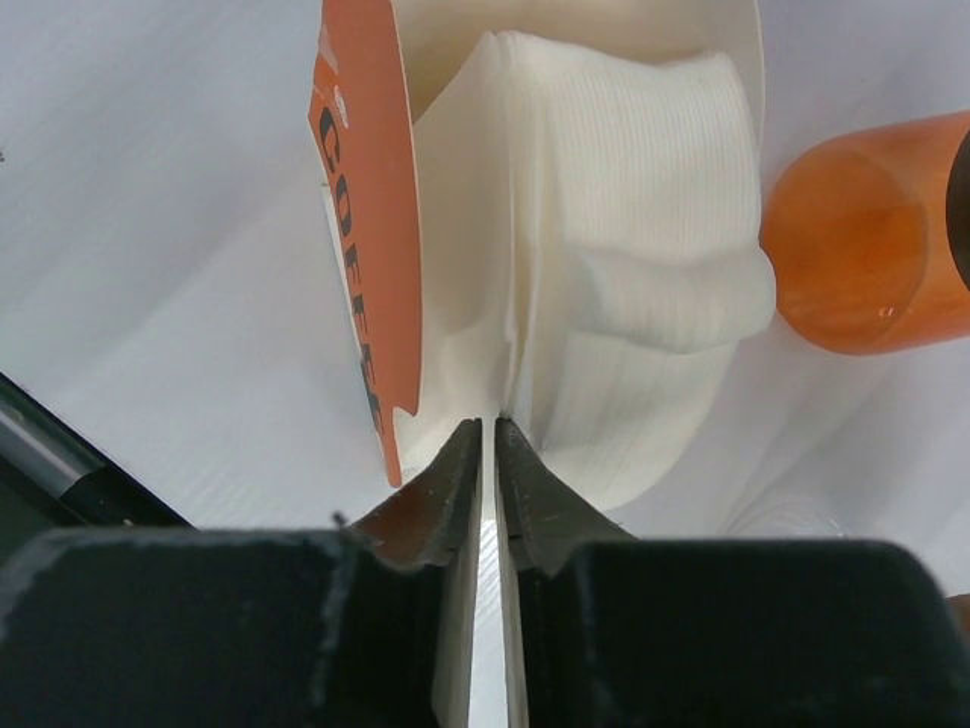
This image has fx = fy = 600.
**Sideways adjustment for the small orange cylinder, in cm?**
right by 12.7 centimetres

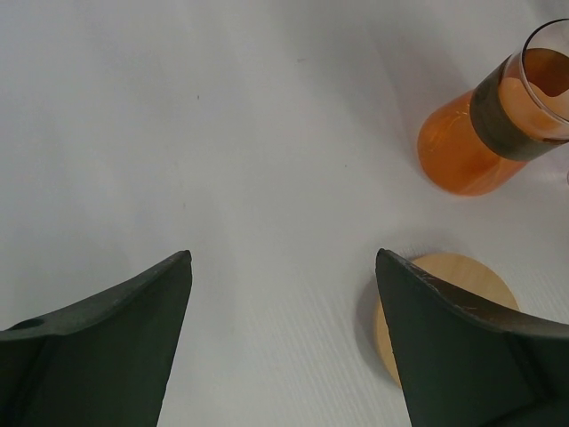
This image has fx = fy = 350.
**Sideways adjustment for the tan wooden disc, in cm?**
right by 14.1 centimetres

